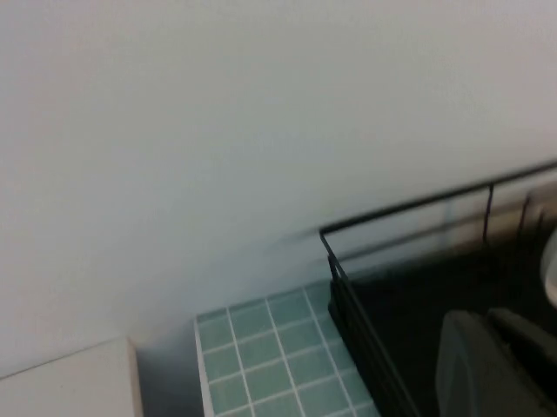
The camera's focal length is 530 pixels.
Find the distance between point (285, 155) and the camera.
The depth is 0.519 m.
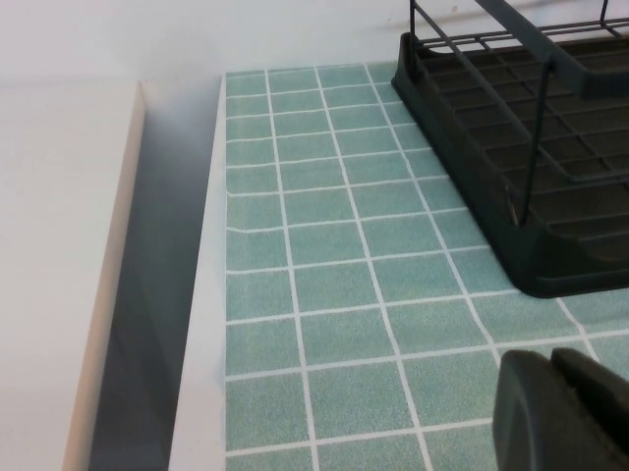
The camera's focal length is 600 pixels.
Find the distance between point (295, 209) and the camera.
The depth is 0.391 m.
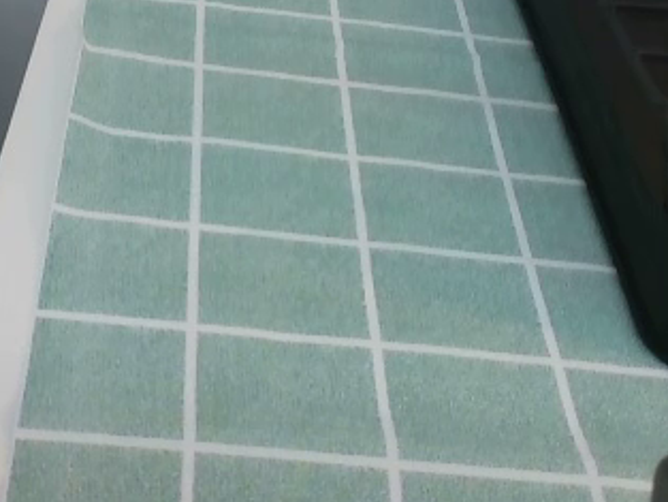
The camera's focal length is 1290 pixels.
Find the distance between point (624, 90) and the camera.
The depth is 0.390 m.
